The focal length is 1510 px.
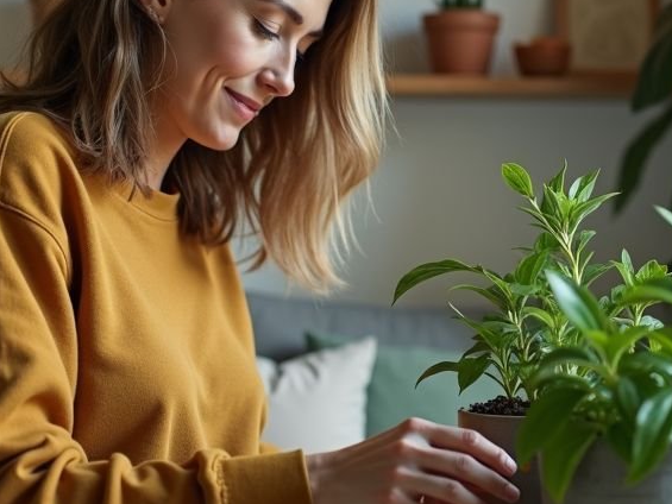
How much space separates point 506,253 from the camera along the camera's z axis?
3.87 meters

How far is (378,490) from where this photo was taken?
1166 millimetres

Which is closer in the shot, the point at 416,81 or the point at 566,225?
the point at 566,225

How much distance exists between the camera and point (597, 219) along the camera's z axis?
3866 mm

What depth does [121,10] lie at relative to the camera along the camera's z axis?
1.56 meters

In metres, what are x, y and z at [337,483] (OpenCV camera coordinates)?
(0.00, 0.18, 1.18)

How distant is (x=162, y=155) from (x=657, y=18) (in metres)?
2.25

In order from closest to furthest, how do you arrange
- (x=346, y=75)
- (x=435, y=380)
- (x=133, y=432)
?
1. (x=133, y=432)
2. (x=346, y=75)
3. (x=435, y=380)

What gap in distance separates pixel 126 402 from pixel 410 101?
252cm

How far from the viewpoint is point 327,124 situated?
5.93 feet

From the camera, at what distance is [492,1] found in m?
3.84

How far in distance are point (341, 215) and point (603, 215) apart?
2.08 m

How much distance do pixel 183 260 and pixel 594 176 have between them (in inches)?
20.0

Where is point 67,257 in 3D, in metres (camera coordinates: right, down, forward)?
(-0.23, 0.00, 1.35)

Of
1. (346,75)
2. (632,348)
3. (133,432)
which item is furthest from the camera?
(346,75)

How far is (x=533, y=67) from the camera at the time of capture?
3.66 meters

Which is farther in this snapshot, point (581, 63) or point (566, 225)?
point (581, 63)

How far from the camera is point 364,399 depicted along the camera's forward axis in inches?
130

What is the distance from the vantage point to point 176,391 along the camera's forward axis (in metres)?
1.44

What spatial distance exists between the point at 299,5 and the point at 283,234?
1.08 feet

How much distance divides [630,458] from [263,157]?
0.90m

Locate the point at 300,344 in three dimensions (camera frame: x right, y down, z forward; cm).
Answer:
(-8, 21, 350)

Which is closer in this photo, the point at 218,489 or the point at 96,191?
the point at 218,489
